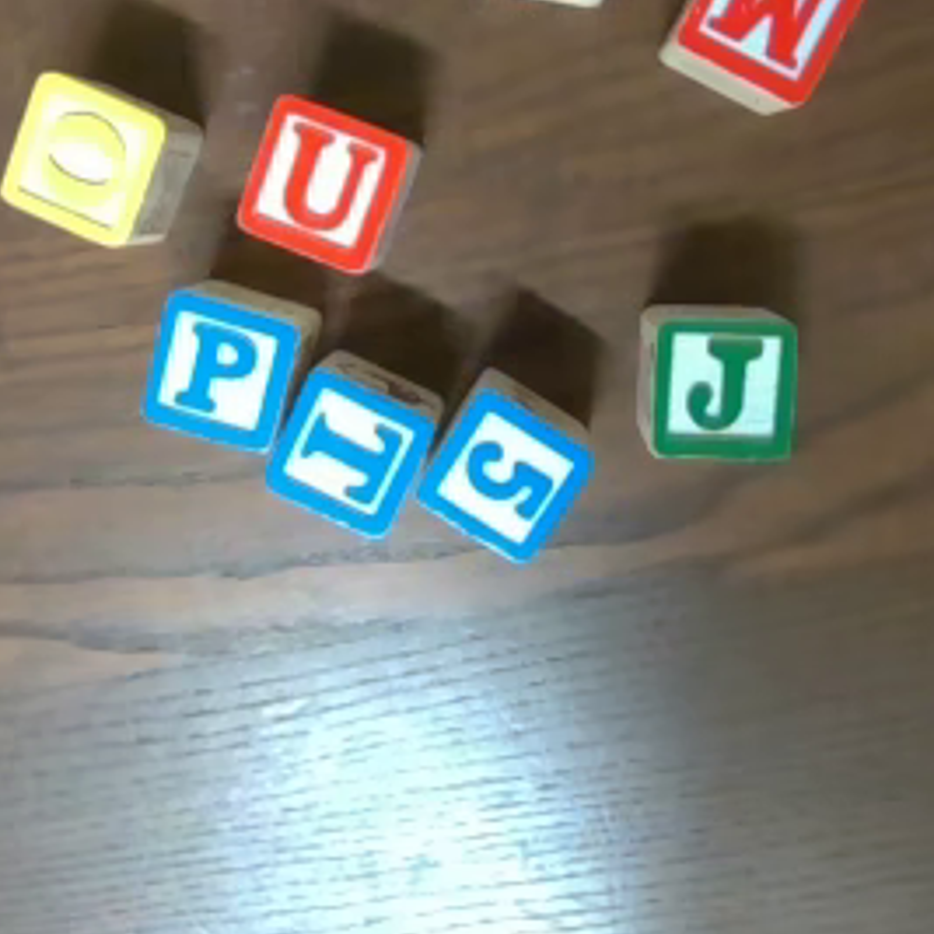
The arm must reach the blue block at (x=512, y=463), starting from the green cube at (x=715, y=348); which direction across the image is that, left or right?
[A] right [B] left
Answer: B
If the camera pans steadily, which direction, left or right, keeps the green cube at (x=715, y=348) in view the longest?
[A] left [B] right
Answer: B
